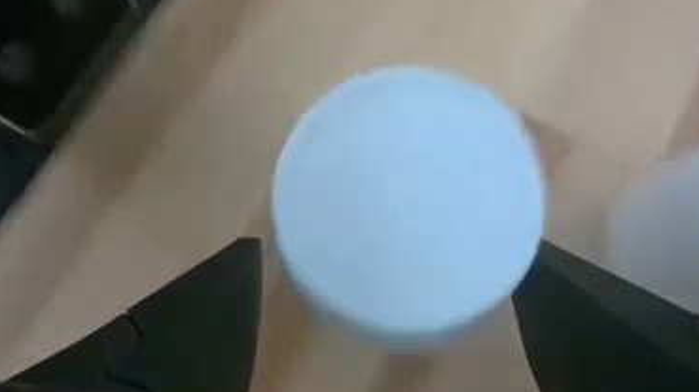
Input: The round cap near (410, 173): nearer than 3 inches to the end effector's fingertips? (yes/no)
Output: Yes
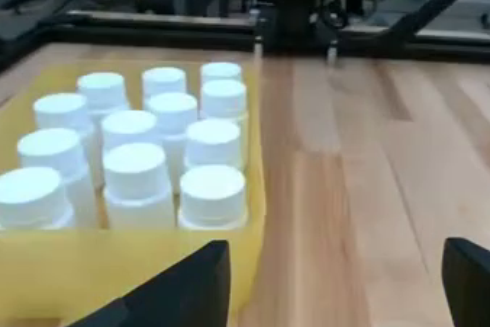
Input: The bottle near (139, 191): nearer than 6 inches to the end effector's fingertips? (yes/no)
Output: No
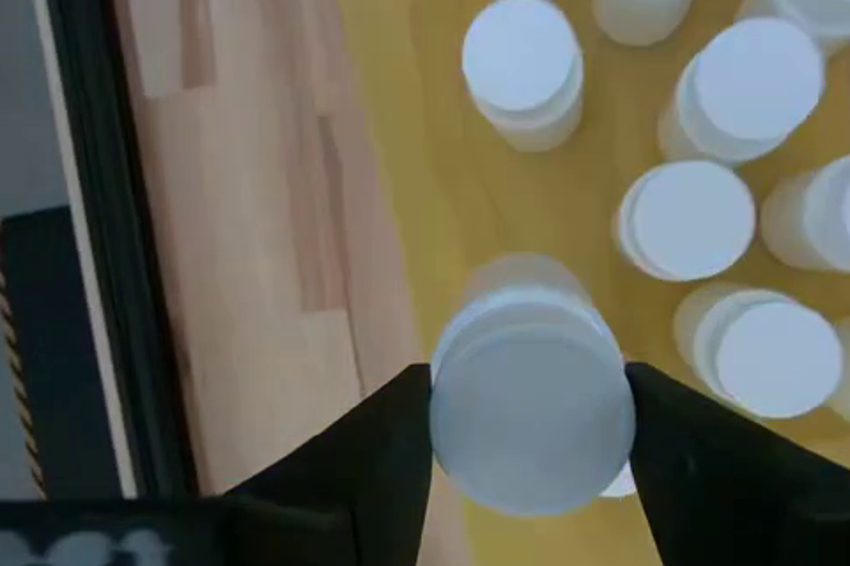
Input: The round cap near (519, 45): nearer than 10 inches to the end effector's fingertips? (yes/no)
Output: Yes
